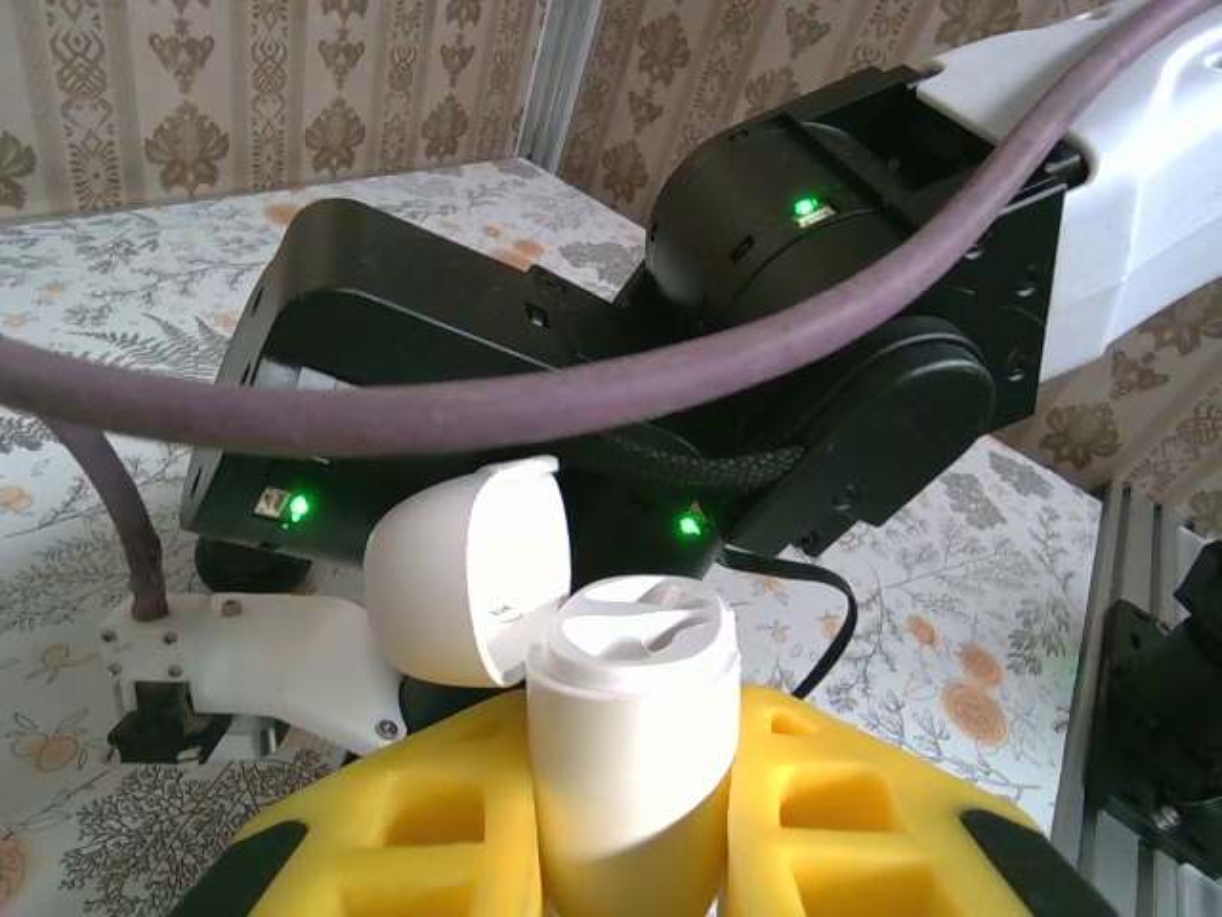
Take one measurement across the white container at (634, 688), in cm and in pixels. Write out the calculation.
True span: about 1.9 cm
Edges: (529, 746), (736, 746)
Span in the image = 736 - 529 = 207 px
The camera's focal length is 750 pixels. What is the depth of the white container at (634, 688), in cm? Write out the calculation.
Depth = focal length * true span / span in the image = 750 * 1.9 / 207 = 6.9 cm
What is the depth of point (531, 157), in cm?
91.2
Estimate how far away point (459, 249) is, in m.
0.155
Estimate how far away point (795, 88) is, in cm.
73.3
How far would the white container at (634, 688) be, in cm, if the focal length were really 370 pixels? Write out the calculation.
Depth = focal length * true span / span in the image = 370 * 1.9 / 207 = 3.4 cm
